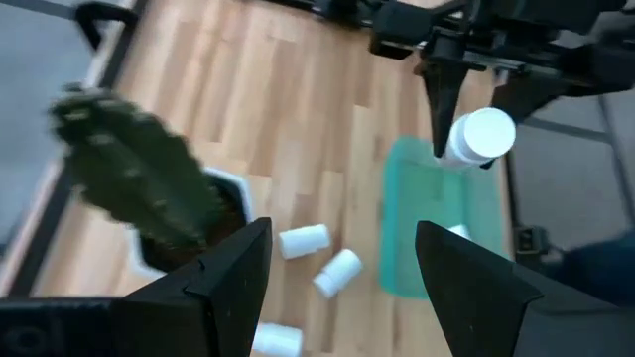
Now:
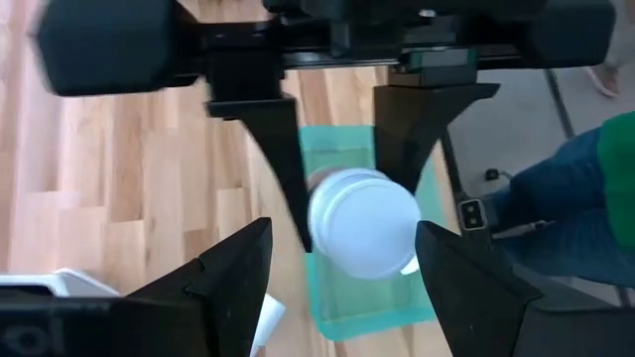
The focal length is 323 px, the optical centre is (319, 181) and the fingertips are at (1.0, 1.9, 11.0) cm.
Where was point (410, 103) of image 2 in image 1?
[518, 91]
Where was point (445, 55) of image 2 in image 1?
[544, 67]
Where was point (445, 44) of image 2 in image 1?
[548, 64]
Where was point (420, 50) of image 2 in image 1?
[531, 64]
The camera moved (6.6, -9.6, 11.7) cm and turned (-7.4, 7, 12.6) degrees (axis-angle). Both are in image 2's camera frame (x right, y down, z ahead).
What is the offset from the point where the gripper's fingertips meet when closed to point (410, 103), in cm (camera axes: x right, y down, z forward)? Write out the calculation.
Match in image 1: (518, 91)
Lens distortion: small
With the camera's turn undone = (518, 91) rotated by (7.4, -7, -12.6) degrees = (448, 14)
Disparity in y = 14 - 103 = -89 px
Pixels from centre = 14 - 181 = -167 px
Depth = (focal length · move down - pixels from centre · move ahead) / disparity = (323 · (-9.6) - (-167) · 11.7) / (-89) = (-3100.8 - (-1953.9)) / (-89) = -1146.9 / (-89) = 12.9 cm
Right of the camera = (x - centre x) · depth / focal length = (410 - 319) · 12.9 / 323 = 3.6 cm
Down from the camera = (y - centre y) · depth / focal length = (103 - 181) · 12.9 / 323 = -3.1 cm
Offset = (right, down, depth) - fingertips = (3.6, -3.1, 12.9) - (1.0, 1.9, 11.0) = (2.6, -5.0, 1.9) cm
If I closed now, would that point be between the fingertips? no
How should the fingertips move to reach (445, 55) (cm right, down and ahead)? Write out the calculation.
Match in image 1: (544, 67)
Lens distortion: small
With the camera's turn undone = (544, 67) rotated by (7.4, -7, -12.6) degrees = (468, -15)
Disparity in y = -15 - 55 = -70 px
Pixels from centre = -15 - 181 = -196 px
Depth = (focal length · move down - pixels from centre · move ahead) / disparity = (323 · (-9.6) - (-196) · 11.7) / (-70) = (-3100.8 - (-2293.2)) / (-70) = -807.6 / (-70) = 11.5 cm
Right of the camera = (x - centre x) · depth / focal length = (445 - 319) · 11.5 / 323 = 4.5 cm
Down from the camera = (y - centre y) · depth / focal length = (55 - 181) · 11.5 / 323 = -4.5 cm
Offset = (right, down, depth) - fingertips = (4.5, -4.5, 11.5) - (1.0, 1.9, 11.0) = (3.5, -6.4, 0.5) cm
If I closed now, would that point be between the fingertips? no
